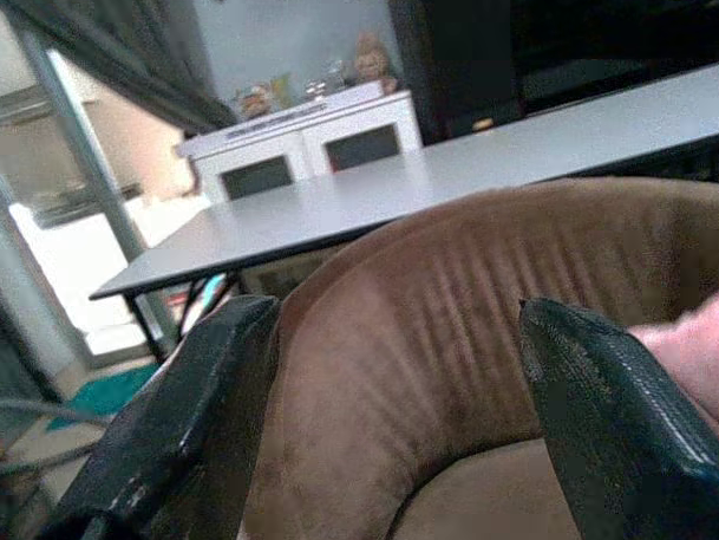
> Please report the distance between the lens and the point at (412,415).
71.2 cm
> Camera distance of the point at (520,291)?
72.7 cm
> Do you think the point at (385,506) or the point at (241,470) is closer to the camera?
The point at (241,470)
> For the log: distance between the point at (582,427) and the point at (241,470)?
5.4 cm
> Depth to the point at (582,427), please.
7.4 cm
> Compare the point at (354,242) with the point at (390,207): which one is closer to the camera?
The point at (354,242)
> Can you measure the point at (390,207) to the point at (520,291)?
32.5 cm
